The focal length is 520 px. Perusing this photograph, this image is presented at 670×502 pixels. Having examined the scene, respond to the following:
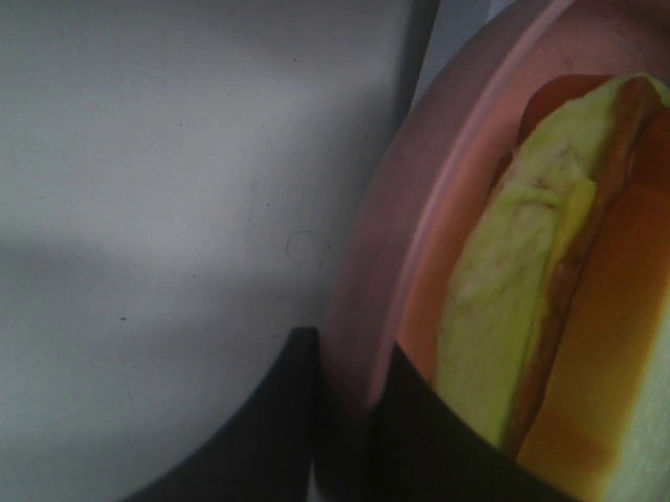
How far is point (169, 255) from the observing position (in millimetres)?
189

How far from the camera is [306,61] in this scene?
0.21 m

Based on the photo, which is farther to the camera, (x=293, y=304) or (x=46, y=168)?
(x=293, y=304)

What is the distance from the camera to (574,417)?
0.383ft

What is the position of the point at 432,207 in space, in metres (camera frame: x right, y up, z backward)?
(0.016, 0.004, -0.086)

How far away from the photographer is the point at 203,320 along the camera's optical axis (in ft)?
0.66

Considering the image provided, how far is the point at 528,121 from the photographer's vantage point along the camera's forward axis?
0.434ft

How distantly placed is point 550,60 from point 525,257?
5.1 cm

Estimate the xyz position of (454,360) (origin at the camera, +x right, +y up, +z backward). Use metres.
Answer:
(0.029, -0.032, -0.127)

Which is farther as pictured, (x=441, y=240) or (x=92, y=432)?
(x=92, y=432)

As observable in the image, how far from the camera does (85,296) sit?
0.575ft

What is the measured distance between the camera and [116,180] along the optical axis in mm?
175

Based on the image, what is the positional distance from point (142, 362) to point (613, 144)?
0.17 meters

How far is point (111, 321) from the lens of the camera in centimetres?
18.1

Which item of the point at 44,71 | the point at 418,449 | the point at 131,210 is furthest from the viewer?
the point at 131,210

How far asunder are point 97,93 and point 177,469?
5.39 inches

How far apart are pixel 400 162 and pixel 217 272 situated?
0.404 ft

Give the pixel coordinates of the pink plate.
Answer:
(377, 272)
